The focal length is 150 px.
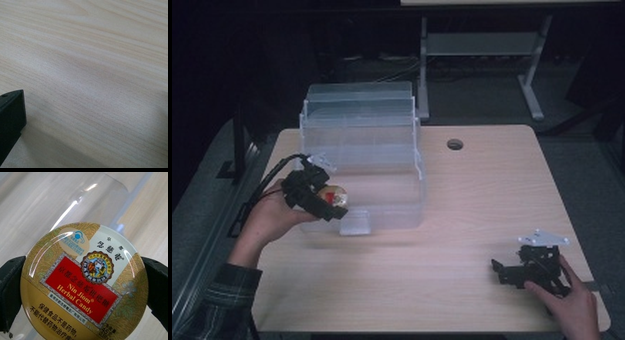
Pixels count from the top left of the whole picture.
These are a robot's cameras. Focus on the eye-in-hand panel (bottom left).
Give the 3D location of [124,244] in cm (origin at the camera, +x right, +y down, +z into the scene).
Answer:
(2.1, -0.6, 8.4)

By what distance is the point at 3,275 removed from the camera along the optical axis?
0.229 ft

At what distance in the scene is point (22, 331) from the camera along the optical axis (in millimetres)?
205

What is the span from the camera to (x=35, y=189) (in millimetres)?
254

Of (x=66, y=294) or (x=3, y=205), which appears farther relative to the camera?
(x=3, y=205)

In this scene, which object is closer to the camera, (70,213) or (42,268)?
(42,268)

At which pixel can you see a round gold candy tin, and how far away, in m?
(84,283), 0.080 m

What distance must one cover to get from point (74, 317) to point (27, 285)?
3.0 centimetres

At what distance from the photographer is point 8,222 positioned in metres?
0.237

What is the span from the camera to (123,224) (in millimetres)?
253

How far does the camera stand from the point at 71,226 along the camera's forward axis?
82mm

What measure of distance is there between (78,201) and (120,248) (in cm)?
19.5

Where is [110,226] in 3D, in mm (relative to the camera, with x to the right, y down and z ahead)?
(41, -47, 250)

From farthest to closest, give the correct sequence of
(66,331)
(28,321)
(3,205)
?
(3,205), (28,321), (66,331)

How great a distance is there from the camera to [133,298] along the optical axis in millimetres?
82

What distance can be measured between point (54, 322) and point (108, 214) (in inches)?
8.36

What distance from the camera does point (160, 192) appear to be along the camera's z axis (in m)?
0.271

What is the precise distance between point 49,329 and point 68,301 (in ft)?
0.057
